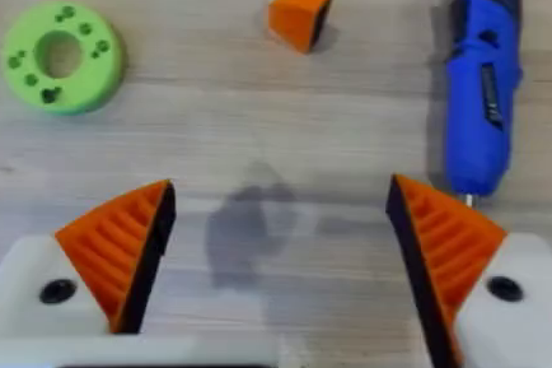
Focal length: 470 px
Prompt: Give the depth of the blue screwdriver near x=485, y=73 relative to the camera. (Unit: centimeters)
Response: 34.5 centimeters

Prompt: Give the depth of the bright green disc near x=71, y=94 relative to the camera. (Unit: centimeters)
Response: 35.6 centimeters

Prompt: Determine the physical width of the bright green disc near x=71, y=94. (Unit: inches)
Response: 3.6 inches

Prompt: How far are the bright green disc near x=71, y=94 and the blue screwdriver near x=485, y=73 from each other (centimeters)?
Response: 31.2 centimeters

